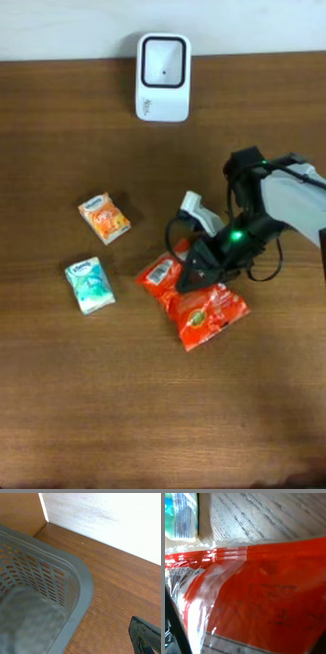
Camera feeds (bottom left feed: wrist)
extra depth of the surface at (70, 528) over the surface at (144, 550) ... 0.104 metres.
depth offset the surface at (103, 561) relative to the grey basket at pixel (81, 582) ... 0.366 metres.
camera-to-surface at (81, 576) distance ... 0.221 metres.
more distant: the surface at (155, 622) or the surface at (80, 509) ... The surface at (80, 509).
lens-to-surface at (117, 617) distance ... 0.480 metres.
